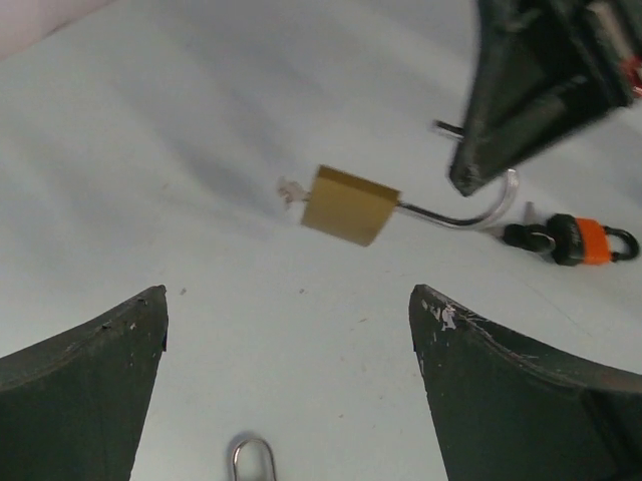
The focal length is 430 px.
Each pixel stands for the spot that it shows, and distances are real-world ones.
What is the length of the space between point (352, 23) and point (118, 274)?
393 millimetres

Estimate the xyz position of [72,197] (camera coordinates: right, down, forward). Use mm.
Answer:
(-222, -38, 370)

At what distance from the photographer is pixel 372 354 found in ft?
1.114

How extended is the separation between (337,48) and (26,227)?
37.2 centimetres

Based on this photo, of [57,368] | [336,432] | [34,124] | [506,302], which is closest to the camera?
[57,368]

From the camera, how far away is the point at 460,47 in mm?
519

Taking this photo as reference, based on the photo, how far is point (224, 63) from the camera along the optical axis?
1.527ft

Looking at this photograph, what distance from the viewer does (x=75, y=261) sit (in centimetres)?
34.3

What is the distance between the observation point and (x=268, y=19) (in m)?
0.507

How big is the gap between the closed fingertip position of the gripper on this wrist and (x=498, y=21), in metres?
0.168

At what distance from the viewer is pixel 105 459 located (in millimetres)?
96

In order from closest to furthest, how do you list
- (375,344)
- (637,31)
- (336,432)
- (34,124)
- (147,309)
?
(147,309) → (637,31) → (336,432) → (375,344) → (34,124)

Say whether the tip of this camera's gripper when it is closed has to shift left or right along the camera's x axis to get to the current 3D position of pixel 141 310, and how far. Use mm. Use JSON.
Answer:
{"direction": "left", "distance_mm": 39}

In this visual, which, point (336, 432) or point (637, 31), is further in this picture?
point (336, 432)

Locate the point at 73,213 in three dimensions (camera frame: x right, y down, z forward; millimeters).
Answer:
(-217, -23, 362)

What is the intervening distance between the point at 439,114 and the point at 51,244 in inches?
15.57

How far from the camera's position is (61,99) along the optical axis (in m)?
0.418

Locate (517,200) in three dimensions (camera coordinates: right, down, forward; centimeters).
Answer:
(18.6, -3.8, 42.5)

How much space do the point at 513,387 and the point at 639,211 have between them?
0.450 metres

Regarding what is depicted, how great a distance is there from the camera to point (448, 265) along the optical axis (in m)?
0.384

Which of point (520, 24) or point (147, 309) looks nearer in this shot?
point (147, 309)

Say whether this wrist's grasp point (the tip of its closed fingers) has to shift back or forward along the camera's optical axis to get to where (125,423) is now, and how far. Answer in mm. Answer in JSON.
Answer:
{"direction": "back", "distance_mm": 40}

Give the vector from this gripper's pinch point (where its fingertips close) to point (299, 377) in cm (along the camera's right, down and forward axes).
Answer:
(-0.5, 8.4, 17.6)

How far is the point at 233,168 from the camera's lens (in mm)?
403

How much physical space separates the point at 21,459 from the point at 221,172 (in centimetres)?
35.1

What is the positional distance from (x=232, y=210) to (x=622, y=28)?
0.289m

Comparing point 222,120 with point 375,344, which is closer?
point 375,344
